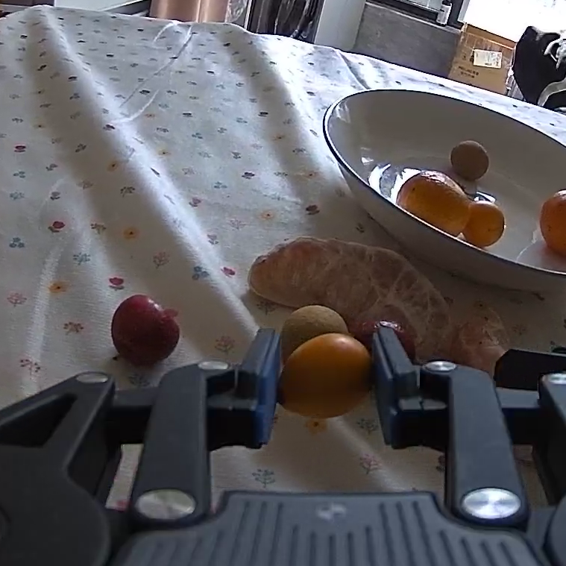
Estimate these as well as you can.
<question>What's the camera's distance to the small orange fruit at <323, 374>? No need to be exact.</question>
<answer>About 5 in.</answer>
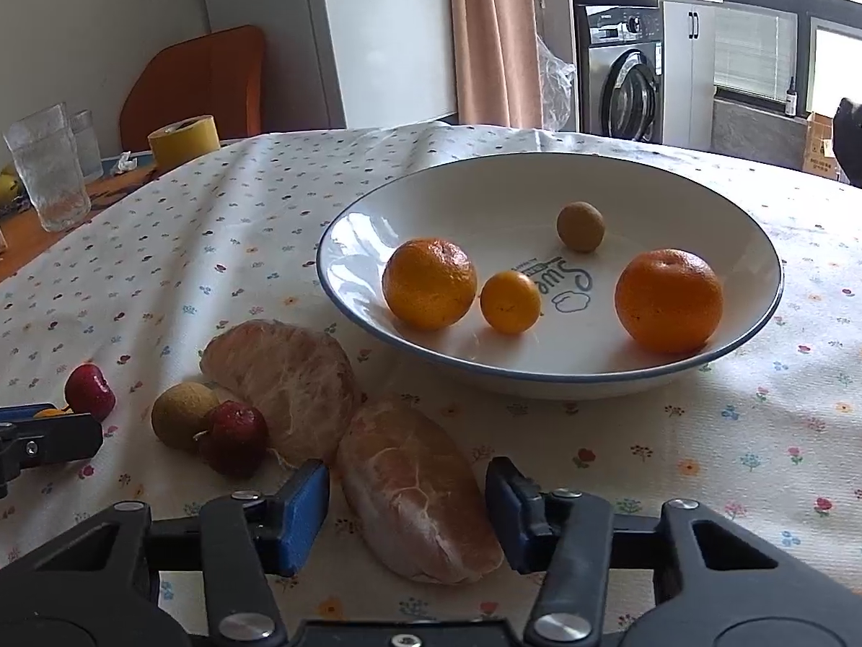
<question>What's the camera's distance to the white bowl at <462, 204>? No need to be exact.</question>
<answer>About 12 in.</answer>
